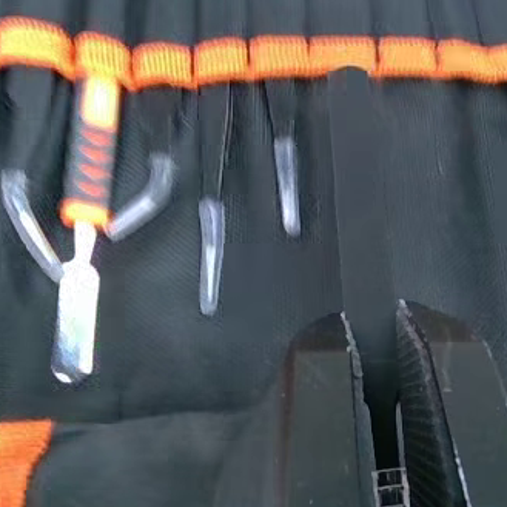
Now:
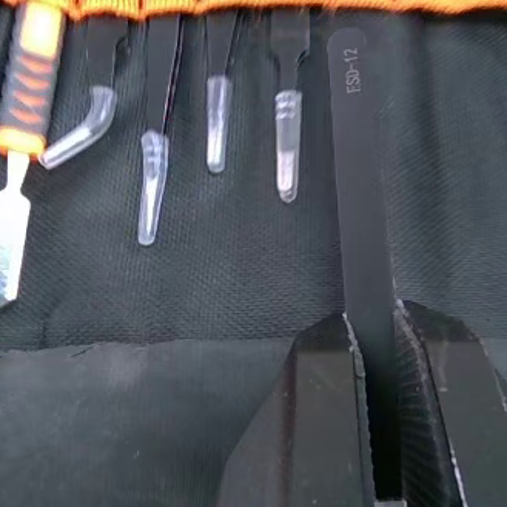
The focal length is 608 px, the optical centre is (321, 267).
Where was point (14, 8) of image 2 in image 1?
[73, 83]
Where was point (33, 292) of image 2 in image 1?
[107, 363]
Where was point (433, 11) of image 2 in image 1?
[473, 77]
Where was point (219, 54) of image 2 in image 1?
[272, 123]
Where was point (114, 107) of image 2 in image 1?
[173, 175]
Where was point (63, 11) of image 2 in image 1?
[119, 82]
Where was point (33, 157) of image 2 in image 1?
[98, 229]
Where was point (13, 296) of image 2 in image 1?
[88, 369]
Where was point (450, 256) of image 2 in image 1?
[506, 318]
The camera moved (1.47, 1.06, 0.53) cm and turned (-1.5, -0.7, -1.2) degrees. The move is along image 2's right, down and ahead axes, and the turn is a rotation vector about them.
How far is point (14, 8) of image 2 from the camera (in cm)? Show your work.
In image 1: (73, 83)
Lens distortion: too large to triangulate
Depth by eye ≈ 14.2 cm
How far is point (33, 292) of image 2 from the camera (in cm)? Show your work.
In image 1: (107, 363)
Lens distortion: small
Without the rotation = (107, 363) rotated by (1.5, 0.7, 1.2) degrees = (114, 342)
Disparity in x = 114 - 33 = 81 px
Pixels from centre = 114 - 321 = -207 px
Depth = (focal length × move right - pixels from centre × move ahead) / disparity = (608 × 1.47 - (-207) × 0.53) / 81 = (893.76 - (-109.71)) / 81 = 1003.47 / 81 = 12.4 cm
